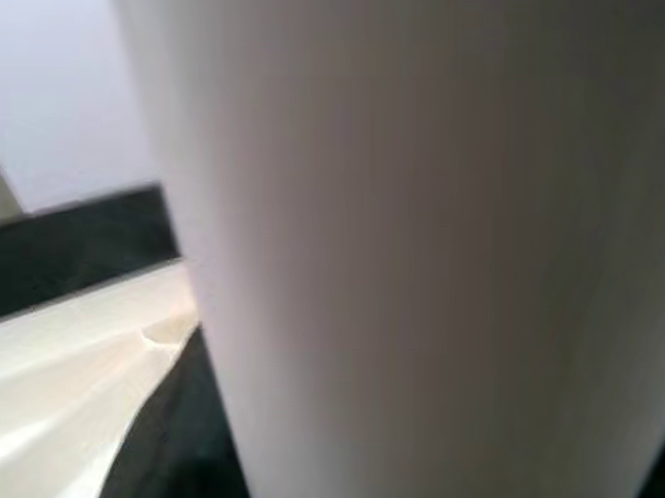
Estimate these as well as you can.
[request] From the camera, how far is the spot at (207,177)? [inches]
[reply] 2.0 in
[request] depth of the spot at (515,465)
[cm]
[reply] 6.0 cm
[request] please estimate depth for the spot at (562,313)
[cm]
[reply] 5.0 cm
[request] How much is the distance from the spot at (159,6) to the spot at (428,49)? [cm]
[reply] 2.2 cm
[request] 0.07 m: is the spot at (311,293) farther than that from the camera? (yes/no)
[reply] No
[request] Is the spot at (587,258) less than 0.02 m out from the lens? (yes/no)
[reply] No
